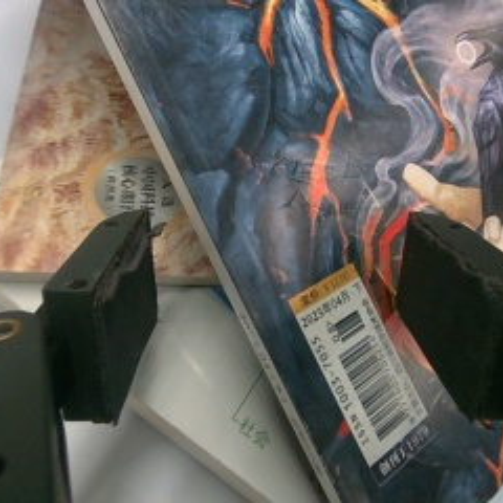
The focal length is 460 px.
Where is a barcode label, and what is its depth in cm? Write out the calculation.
Pixel: (334, 309)
Opposite edges: (320, 283), (398, 441)
Size in pixels = √((398 - 320)² + (441 - 283)²) = 176 px
Real size ≈ 3.9 cm
Depth = focal length · real size / size in pixels = 460 · 3.9 / 176 = 10.2 cm
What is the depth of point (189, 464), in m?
0.12
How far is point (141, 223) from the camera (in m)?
0.09
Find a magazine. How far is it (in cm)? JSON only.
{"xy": [340, 114], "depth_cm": 10.8}
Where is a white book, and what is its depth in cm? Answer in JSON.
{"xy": [202, 395], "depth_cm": 11.0}
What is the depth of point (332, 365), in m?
0.10
